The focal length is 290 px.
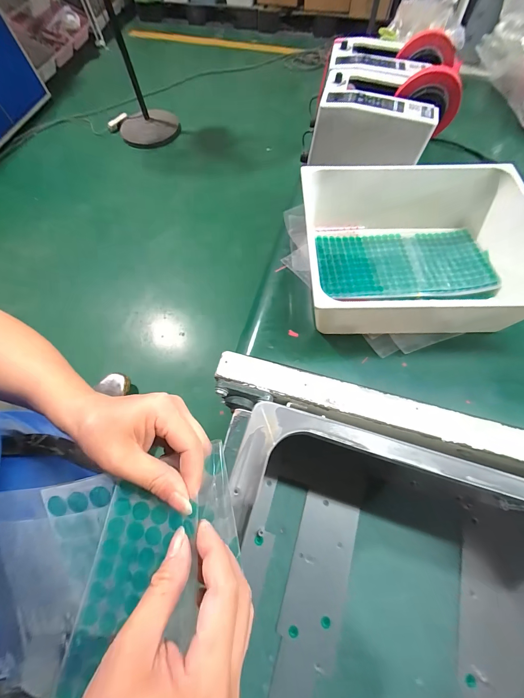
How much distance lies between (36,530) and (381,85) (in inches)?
32.85

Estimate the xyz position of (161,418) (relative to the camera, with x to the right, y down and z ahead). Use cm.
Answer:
(-6.7, 4.6, 19.0)

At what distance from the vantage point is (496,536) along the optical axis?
0.367 meters

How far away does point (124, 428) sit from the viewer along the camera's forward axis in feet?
0.605

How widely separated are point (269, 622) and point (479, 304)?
46.7 cm

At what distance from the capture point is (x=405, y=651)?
1.075ft

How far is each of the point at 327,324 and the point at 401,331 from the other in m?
0.136

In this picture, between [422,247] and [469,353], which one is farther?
[422,247]

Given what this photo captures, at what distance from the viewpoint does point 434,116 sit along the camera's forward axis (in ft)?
1.638

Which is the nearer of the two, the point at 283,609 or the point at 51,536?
the point at 51,536

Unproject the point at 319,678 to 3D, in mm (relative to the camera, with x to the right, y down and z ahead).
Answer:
(64, 367, 318)

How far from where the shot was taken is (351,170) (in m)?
0.490

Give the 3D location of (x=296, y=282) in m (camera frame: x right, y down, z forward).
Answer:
(0.063, -0.122, 0.526)

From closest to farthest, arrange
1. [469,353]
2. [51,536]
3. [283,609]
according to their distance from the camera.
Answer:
[51,536], [283,609], [469,353]

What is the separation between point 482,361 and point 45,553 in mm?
579

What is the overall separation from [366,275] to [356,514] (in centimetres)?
37.9

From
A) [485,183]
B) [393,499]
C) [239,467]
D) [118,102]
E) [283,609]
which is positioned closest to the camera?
[239,467]

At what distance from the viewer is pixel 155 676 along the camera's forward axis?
12.7cm

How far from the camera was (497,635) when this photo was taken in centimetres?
31.7

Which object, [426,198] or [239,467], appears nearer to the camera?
[239,467]

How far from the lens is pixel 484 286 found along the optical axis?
486 millimetres

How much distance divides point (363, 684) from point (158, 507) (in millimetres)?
345

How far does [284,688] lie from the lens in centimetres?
31.6
